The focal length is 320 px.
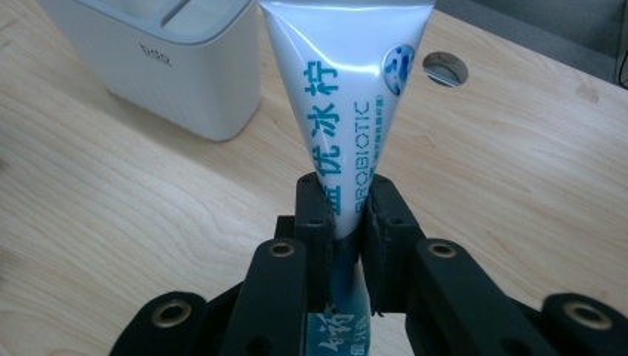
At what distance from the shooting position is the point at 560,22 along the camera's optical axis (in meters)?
1.31

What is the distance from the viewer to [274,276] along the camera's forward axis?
6.2 cm

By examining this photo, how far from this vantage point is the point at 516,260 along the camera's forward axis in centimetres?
25.7

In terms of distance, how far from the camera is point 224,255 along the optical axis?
239 millimetres

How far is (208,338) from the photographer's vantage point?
0.189 ft

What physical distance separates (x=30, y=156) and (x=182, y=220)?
0.458 ft

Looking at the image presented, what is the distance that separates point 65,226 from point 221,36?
0.606ft

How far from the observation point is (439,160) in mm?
290

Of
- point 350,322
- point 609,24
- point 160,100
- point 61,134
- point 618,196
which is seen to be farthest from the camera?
point 609,24

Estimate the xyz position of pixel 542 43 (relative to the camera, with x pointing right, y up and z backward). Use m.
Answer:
(0.894, 0.522, -1.244)

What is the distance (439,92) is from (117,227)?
313 millimetres

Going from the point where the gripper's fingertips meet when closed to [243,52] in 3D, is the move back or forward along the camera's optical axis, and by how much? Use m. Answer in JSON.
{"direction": "forward", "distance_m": 0.106}

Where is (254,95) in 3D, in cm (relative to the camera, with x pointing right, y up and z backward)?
(-5.1, 7.0, -27.5)

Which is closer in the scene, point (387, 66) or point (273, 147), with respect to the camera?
point (387, 66)

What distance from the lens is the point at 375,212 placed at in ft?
0.28

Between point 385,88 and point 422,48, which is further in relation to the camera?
point 422,48

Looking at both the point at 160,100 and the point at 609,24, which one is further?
the point at 609,24

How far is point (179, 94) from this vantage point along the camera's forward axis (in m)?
0.23

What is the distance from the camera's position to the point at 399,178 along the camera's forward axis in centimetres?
27.9

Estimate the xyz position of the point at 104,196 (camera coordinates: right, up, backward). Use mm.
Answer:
(-164, -15, -251)

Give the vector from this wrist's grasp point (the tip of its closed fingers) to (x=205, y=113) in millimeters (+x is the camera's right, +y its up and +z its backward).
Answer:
(-89, 54, -125)

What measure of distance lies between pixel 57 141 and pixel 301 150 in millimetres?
205

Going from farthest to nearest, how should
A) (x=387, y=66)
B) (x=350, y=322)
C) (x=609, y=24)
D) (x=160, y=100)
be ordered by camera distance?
(x=609, y=24) → (x=160, y=100) → (x=350, y=322) → (x=387, y=66)

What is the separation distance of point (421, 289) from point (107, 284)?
0.23 metres

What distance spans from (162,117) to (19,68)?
145 millimetres

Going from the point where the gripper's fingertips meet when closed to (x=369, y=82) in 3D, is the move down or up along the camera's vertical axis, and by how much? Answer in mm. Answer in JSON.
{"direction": "up", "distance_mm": 27}

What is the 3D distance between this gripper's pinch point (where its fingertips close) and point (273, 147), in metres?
0.18
